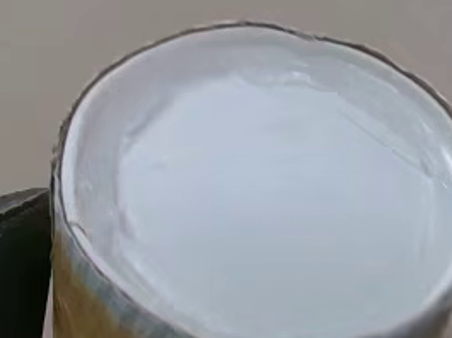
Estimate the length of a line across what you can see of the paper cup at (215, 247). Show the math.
Real size ≈ 4.7 cm
Opposite edges: (53, 198), (445, 317)
Size in the image = sqrt((445 - 53)^2 + (317 - 198)^2) = 410 px
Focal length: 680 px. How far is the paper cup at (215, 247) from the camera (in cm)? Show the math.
Depth = focal length * real size / size in the image = 680 * 4.7 / 410 = 7.8 cm
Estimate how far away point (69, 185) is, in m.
0.08
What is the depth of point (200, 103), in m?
0.09
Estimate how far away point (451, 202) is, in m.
0.08
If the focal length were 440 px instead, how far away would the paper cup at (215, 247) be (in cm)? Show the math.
Depth = focal length * real size / size in the image = 440 * 4.7 / 410 = 5.0 cm
